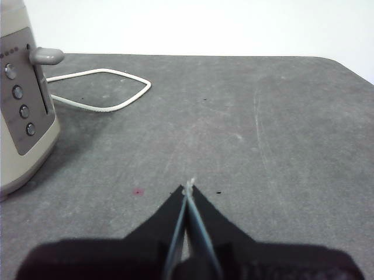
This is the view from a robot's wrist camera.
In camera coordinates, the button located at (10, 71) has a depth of 0.240 m.
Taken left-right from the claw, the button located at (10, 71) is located 0.164 m to the left.
